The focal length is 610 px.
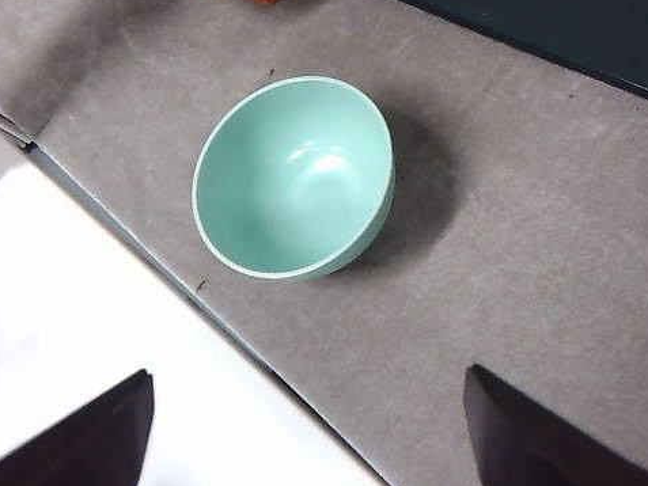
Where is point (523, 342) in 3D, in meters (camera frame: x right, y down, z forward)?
(0.102, 0.051, 0.316)

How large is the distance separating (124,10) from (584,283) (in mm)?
421

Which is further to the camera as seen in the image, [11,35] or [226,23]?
[11,35]

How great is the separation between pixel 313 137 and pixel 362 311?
113mm

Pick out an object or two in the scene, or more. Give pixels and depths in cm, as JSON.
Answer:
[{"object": "bowl", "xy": [294, 178], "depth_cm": 39.0}]

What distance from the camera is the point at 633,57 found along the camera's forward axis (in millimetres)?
335

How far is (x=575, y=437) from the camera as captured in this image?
92mm

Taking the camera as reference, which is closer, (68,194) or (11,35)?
(68,194)

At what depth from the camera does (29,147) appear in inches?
20.38

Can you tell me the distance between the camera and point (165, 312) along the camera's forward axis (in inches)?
15.89

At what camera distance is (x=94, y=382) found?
1.334 feet

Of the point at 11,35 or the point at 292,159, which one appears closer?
the point at 292,159

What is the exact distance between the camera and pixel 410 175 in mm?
370

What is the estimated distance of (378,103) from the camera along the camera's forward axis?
393 millimetres

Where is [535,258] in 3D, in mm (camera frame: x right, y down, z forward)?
(112, 8, 327)

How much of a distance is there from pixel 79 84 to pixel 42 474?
0.484m

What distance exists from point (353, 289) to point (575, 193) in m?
0.131

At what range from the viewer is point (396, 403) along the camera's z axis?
0.331m
